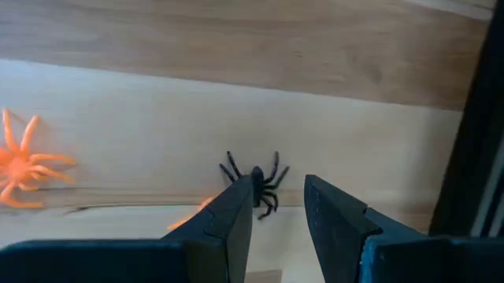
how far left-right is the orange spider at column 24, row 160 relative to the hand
In the left-right direction, the orange spider at column 24, row 160 is displaced from the claw by 91 millimeters left.
